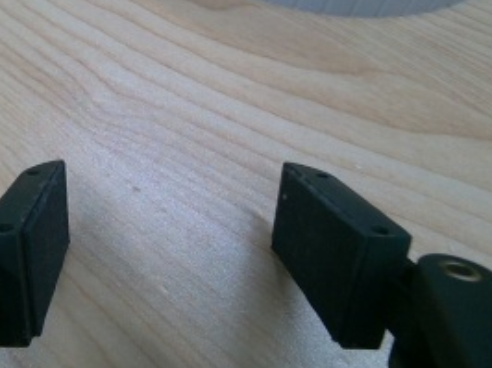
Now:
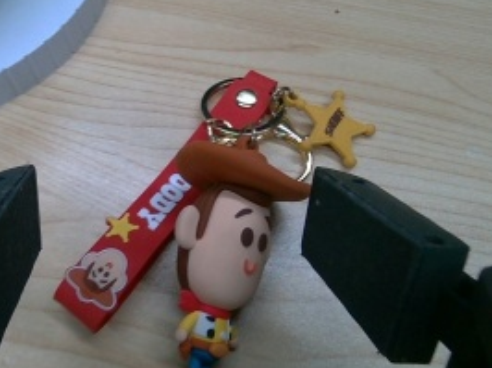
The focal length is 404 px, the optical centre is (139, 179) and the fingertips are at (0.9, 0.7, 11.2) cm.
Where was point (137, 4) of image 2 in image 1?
out of view
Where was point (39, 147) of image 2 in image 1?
[459, 65]
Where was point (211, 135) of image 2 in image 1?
out of view
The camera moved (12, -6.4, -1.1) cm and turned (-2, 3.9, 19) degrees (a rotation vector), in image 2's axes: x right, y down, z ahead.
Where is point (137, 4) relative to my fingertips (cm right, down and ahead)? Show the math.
Same point in image 1: out of view, so can't triangulate
Depth ≈ 18.4 cm
Right of the camera = (x - centre x) × depth / focal length = (137 - 139) × 18.4 / 404 = -0.1 cm
Down from the camera = (y - centre y) × depth / focal length = (4 - 179) × 18.4 / 404 = -8.0 cm
Offset = (right, down, depth) - fingertips = (-0.1, -8.0, 18.4) - (0.9, 0.7, 11.2) = (-1.0, -8.7, 7.2) cm
Between the fingers? no
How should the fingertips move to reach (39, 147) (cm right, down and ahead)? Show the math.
Same point in image 1: (459, 65)
Lens distortion: small
Without the rotation = (459, 65) rotated by (2, -3.9, -19) degrees = (367, -35)
Parallax in x = 367 - 39 = 328 px
Pixels from centre = 367 - 139 = 228 px
Depth = (focal length × move right - pixels from centre × move ahead) / parallax = (404 × 12 - 228 × (-1.1)) / 328 = (4848 - (-250.8)) / 328 = 5098.8 / 328 = 15.5 cm
Right of the camera = (x - centre x) × depth / focal length = (39 - 139) × 15.5 / 404 = -3.8 cm
Down from the camera = (y - centre y) × depth / focal length = (147 - 179) × 15.5 / 404 = -1.2 cm
Offset = (right, down, depth) - fingertips = (-3.8, -1.2, 15.5) - (0.9, 0.7, 11.2) = (-4.7, -1.9, 4.3) cm
Between the fingers? no
